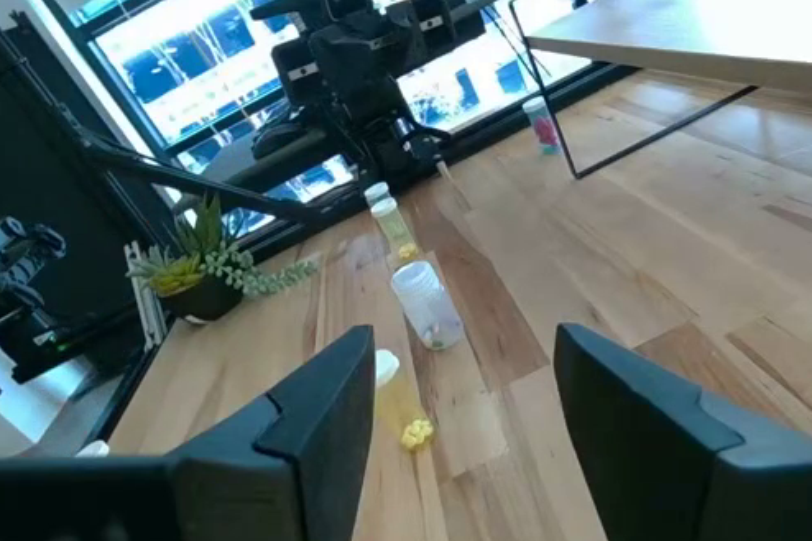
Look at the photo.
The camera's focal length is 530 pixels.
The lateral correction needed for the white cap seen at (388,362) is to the left.
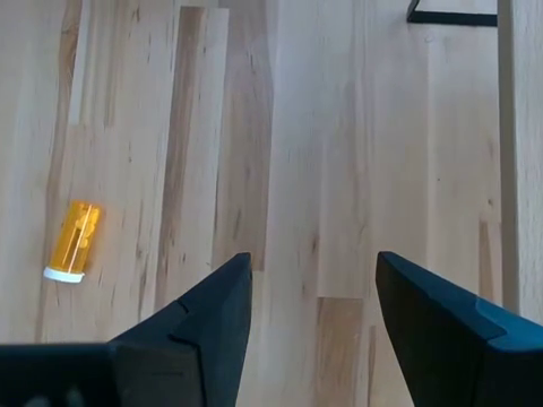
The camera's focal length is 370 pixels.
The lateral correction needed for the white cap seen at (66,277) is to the left.
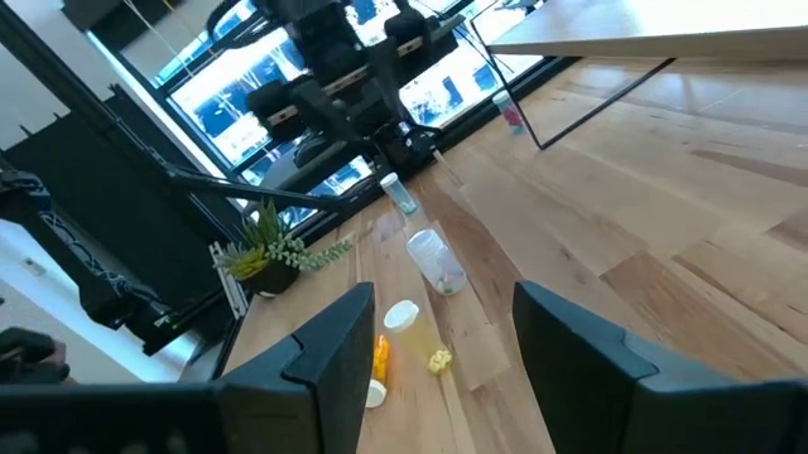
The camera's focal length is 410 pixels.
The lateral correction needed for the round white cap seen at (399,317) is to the left.
